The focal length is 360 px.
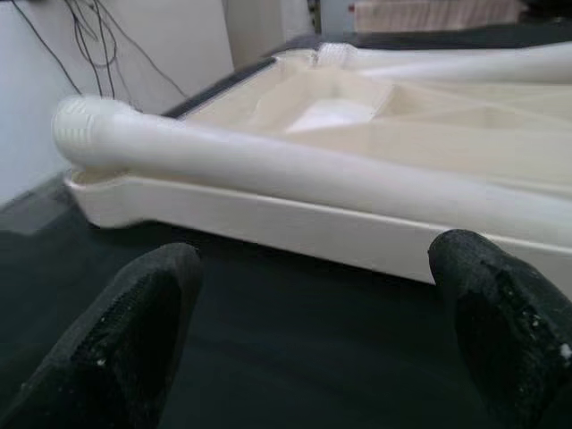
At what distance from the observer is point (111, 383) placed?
0.197 feet

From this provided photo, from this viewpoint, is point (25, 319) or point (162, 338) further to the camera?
point (25, 319)

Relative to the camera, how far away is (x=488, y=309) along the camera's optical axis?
0.233 feet

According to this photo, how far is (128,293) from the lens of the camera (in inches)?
2.70

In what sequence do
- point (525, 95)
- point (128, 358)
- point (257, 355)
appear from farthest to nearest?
point (525, 95) > point (257, 355) > point (128, 358)

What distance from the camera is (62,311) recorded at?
7.76 inches

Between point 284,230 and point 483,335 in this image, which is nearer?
point 483,335

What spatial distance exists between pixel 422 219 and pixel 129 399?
0.14 m

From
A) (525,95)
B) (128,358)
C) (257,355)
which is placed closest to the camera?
(128,358)

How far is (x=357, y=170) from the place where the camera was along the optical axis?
179 millimetres

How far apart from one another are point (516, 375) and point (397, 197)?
0.11 m

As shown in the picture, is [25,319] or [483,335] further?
[25,319]

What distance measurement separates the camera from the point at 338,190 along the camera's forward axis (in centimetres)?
18.0

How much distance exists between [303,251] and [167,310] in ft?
0.42

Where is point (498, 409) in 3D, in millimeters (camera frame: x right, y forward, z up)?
(39, 68, -36)

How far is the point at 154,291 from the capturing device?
72 mm

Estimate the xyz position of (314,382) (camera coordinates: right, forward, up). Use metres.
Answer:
(0.011, 0.142, -0.065)

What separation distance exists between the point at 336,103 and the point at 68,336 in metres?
0.41

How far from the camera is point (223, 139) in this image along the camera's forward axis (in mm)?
201

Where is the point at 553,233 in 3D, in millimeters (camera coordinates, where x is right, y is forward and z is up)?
(110, 152, -8)

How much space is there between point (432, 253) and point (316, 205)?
9.2 cm

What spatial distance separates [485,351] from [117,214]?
23.5 centimetres

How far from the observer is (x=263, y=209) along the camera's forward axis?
19.8 cm
